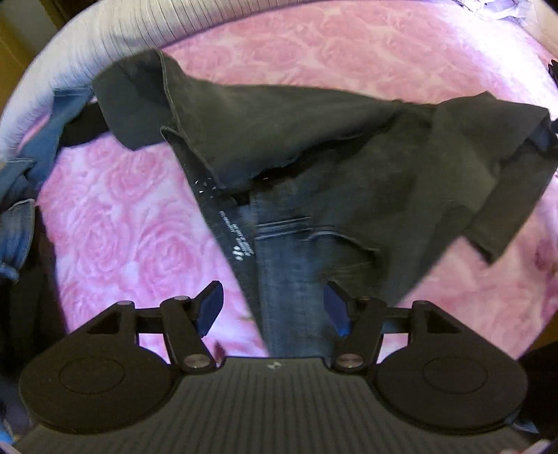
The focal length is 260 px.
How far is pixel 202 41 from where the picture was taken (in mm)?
414

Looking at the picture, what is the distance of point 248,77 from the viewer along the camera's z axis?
0.344 metres

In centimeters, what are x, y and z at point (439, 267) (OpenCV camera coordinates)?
(15.7, 3.9, 20.6)

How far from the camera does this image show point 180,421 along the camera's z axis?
3.9 centimetres

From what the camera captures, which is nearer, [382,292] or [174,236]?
[382,292]

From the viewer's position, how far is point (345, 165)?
244 mm

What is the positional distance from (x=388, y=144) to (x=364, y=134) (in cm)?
2.9

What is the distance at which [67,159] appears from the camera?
336mm

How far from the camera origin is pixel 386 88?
30.4 centimetres

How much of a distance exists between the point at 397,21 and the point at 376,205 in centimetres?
51.1

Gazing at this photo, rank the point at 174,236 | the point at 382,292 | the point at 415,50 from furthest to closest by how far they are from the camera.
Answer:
the point at 415,50
the point at 174,236
the point at 382,292

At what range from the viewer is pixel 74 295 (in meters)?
0.240

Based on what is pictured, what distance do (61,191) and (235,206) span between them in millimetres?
318

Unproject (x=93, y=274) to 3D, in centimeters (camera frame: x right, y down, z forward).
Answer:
(-21.5, 5.7, 24.9)

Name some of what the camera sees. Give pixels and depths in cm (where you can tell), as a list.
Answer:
- washed blue stretch [289, 279]
- pink rose-patterned bed cover [122, 217]: 27.4 cm

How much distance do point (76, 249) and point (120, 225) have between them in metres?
0.083

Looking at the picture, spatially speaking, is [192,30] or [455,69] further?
[192,30]

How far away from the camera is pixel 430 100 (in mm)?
288
